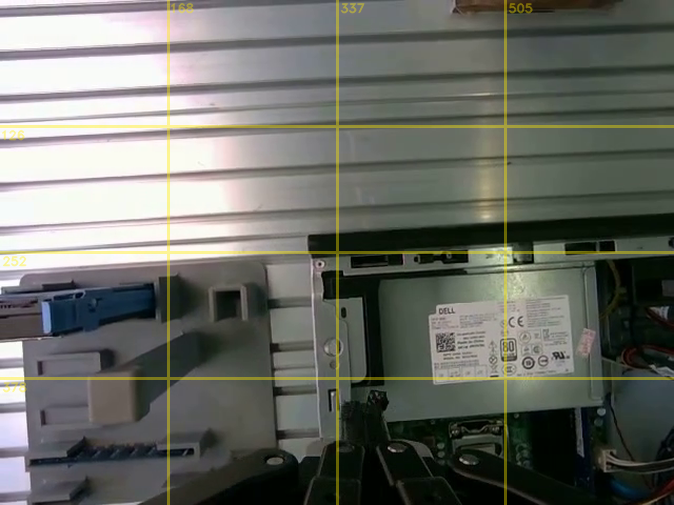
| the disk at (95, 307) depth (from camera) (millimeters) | 248 |
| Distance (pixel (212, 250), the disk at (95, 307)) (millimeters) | 136 |
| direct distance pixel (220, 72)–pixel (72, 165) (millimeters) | 159 |
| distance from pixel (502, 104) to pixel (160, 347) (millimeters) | 360 |
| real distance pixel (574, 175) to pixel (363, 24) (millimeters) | 239 |
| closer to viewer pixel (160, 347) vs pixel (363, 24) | pixel (160, 347) |
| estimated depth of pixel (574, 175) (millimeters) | 384 |
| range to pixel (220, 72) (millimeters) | 376 |
